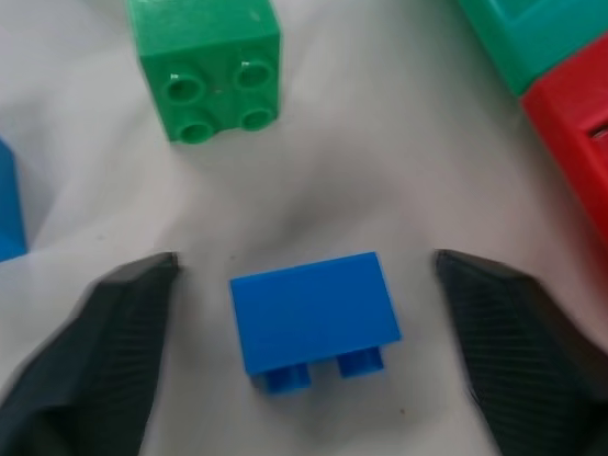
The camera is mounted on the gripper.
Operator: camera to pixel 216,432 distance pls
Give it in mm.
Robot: It's 88mm away.
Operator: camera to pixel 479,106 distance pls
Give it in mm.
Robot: It's 122mm away.
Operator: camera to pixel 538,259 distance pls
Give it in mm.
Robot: It's 105mm away.
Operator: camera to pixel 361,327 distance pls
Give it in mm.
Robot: It's 85mm away.
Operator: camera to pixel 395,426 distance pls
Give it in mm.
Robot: It's 90mm away.
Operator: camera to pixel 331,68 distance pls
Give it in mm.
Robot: It's 127mm away.
